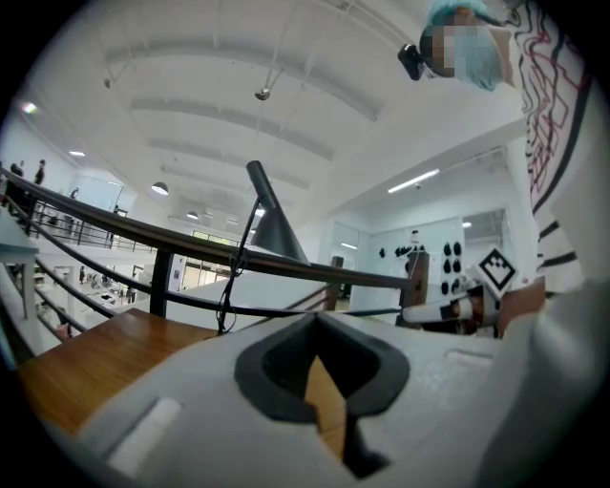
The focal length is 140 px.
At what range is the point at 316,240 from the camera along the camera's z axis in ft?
12.32

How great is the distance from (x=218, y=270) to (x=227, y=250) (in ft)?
24.57

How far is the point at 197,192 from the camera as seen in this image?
5229 millimetres

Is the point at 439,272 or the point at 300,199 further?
the point at 300,199

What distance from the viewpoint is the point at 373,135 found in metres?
2.02

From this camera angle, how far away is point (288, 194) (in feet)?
17.20

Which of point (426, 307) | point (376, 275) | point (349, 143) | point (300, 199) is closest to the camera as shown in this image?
point (426, 307)

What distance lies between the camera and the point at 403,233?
10.683ft

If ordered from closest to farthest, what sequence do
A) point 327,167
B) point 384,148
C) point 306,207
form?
1. point 384,148
2. point 327,167
3. point 306,207

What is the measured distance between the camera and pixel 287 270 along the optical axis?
595 mm

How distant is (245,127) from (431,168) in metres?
3.72

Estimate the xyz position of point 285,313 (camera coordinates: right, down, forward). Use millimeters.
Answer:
(-85, 304, 591)

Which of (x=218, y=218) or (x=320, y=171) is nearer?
(x=320, y=171)

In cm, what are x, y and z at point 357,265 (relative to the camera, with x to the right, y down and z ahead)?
(155.6, 62.9, 409.4)

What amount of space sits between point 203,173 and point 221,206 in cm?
205.4

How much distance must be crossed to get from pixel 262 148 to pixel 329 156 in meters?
1.79

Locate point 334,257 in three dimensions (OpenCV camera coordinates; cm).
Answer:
(50.0, 22.7, 239.3)

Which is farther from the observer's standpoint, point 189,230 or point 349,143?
point 189,230

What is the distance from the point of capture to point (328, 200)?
3117 mm

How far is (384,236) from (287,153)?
3.54 metres

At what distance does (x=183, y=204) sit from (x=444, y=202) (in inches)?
363.30

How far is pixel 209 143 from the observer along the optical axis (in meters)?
3.23

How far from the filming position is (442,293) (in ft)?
6.77
